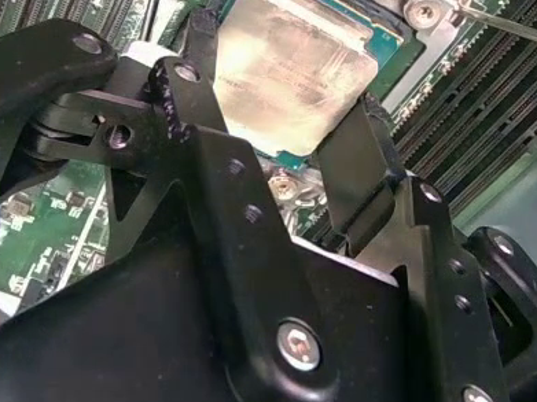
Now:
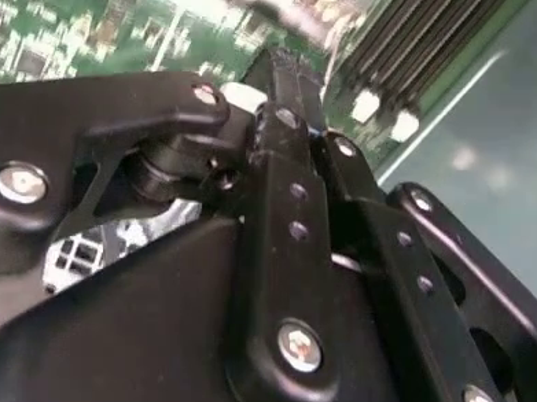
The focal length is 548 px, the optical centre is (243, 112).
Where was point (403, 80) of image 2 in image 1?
hidden
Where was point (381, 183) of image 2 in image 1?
hidden
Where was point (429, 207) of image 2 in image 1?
on the gripper
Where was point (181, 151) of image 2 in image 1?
moved
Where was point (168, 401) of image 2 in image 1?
on the gripper
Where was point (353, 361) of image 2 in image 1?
on the gripper
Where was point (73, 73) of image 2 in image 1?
out of view
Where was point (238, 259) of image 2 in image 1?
on the gripper
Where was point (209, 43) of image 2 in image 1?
hidden
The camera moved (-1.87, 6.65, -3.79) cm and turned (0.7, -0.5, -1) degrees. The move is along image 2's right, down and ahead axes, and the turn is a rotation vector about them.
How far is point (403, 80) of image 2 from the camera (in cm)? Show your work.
Match in image 1: hidden, so can't triangulate
Estimated depth: about 23.1 cm
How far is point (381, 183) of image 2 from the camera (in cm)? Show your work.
Match in image 1: hidden, so can't triangulate
Estimated depth: about 25.7 cm
